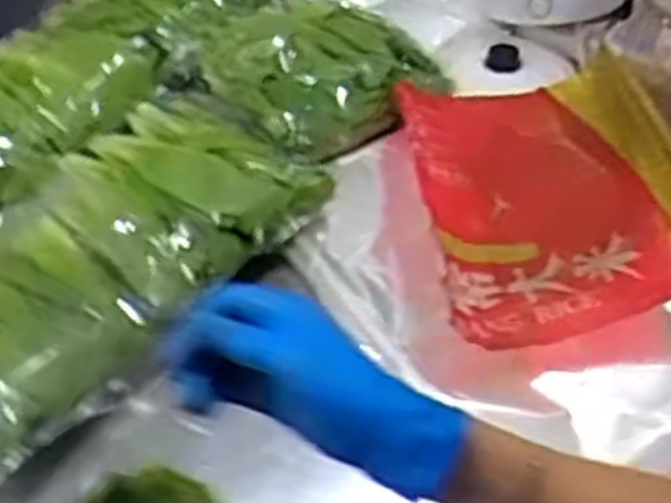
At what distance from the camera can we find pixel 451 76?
0.98 m

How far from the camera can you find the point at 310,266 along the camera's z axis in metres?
0.86

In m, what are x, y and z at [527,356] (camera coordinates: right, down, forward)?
(0.149, 0.082, 0.793)

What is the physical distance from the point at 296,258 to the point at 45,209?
21.5 cm

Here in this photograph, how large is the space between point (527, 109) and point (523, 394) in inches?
11.40

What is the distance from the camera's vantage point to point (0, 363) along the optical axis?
0.74 metres

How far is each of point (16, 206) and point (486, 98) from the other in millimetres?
439

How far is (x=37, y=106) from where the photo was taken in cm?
93.7

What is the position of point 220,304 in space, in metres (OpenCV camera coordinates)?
(-0.060, 0.028, 0.538)

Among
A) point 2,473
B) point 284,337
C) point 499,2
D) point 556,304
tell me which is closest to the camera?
point 284,337

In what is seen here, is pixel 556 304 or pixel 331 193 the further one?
pixel 331 193

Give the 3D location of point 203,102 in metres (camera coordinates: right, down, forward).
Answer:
(-0.125, -0.142, 0.975)

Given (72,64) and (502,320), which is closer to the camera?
(502,320)

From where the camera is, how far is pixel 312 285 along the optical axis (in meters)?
0.86

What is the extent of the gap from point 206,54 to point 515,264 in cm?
38.2

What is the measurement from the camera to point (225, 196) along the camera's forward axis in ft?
2.81

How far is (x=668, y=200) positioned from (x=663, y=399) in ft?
0.54

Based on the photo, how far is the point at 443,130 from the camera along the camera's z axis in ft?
2.99

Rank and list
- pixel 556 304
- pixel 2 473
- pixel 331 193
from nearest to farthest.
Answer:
pixel 2 473, pixel 556 304, pixel 331 193

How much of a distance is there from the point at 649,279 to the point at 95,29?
567mm

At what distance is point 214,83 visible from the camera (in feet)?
3.26

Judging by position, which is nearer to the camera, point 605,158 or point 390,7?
point 605,158

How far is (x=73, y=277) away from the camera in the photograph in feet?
2.66
